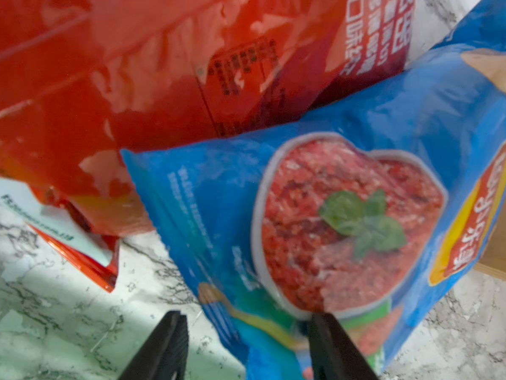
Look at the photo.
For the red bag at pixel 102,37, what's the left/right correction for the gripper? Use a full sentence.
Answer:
Seen from the wrist camera, the red bag at pixel 102,37 is offset from the fingertips by 3.5 centimetres left.
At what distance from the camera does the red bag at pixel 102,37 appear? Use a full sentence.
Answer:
Seen from the camera, the red bag at pixel 102,37 lies at a depth of 6.8 centimetres.
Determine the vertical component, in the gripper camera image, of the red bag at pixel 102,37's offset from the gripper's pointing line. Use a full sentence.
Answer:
In the end effector frame, the vertical misalignment between the approach axis and the red bag at pixel 102,37 is 8.3 centimetres up.
